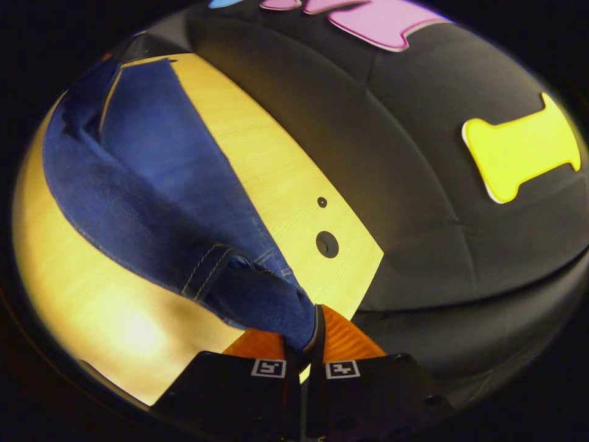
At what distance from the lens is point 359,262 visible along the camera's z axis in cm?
40.9

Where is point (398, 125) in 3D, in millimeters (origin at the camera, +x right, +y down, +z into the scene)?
(166, -178, 251)

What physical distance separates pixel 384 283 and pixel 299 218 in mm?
410

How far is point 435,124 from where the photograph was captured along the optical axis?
0.21m

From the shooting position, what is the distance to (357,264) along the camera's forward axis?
0.40 m

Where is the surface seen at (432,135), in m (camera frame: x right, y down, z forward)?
(0.214, -0.155, 0.225)

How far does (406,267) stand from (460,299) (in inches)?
9.04

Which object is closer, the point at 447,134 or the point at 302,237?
the point at 447,134

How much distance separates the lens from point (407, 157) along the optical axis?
280 mm

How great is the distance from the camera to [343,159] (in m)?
0.37

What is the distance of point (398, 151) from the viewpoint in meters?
0.28

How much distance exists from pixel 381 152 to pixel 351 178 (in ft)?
0.33

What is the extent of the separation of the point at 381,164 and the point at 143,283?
41.9 cm

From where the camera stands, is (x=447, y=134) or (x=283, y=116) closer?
(x=447, y=134)

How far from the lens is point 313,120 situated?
1.129ft

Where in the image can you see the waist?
(259, 288)

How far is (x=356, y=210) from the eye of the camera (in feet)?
1.48

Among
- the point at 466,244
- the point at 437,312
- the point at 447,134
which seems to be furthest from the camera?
the point at 437,312
